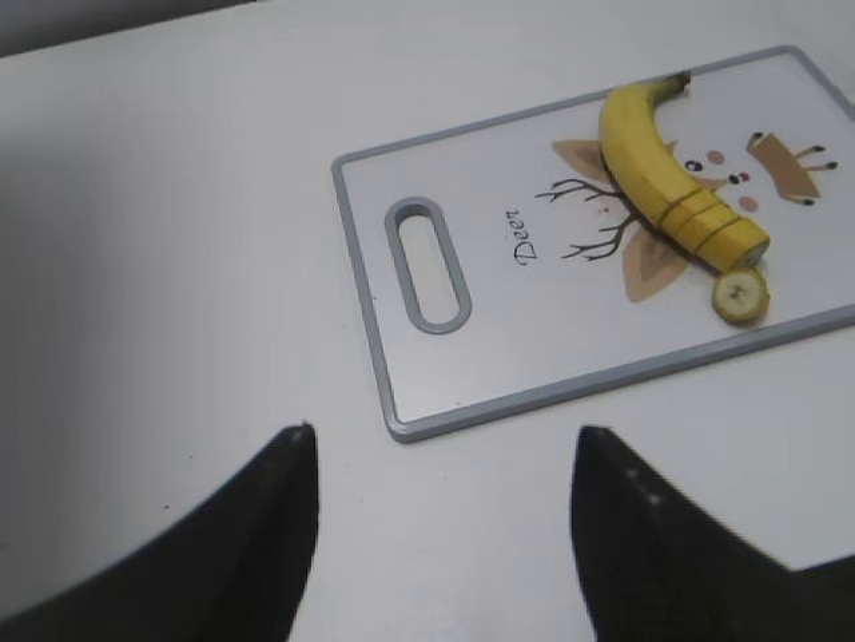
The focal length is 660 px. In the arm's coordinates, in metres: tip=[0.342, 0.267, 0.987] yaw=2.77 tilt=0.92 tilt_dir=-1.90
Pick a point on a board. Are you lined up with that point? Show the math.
Board: at (561, 348)
Going straight down, the gripper lands at: (458, 614)
Offset right in the image ≈ 0.060 m
Offset up in the image ≈ 0.136 m
Image right, in the arm's axes = (cos(yaw), sin(yaw)) = (cos(2.77), sin(2.77)) = (-0.932, 0.363)
Image up, in the arm's axes = (-sin(yaw), cos(yaw)) = (-0.363, -0.932)
Move = offset right × image right + offset up × image up = 0.060 × (-0.932, 0.363) + 0.136 × (-0.363, -0.932) = (-0.105, -0.105) m
New position = tip + move = (0.342, 0.267) + (-0.105, -0.105) = (0.237, 0.162) m
Length of the move = √((-0.105)² + (-0.105)²) = 0.148 m
Lined up (within 0.02 m)? 0.148 ≥ 0.02, so no
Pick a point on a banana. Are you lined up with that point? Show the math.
Banana: at (657, 166)
Going straight down, the gripper lands at: (458, 614)
Offset right in the image ≈ 0.123 m
Offset up in the image ≈ 0.241 m
Image right, in the arm's axes = (cos(yaw), sin(yaw)) = (cos(2.77), sin(2.77)) = (-0.932, 0.363)
Image up, in the arm's axes = (-sin(yaw), cos(yaw)) = (-0.363, -0.932)
Move = offset right × image right + offset up × image up = 0.123 × (-0.932, 0.363) + 0.241 × (-0.363, -0.932) = (-0.202, -0.180) m
New position = tip + move = (0.342, 0.267) + (-0.202, -0.180) = (0.140, 0.087) m
Length of the move = √((-0.202)² + (-0.180)²) = 0.271 m
Lined up (within 0.02 m)? 0.271 ≥ 0.02, so no
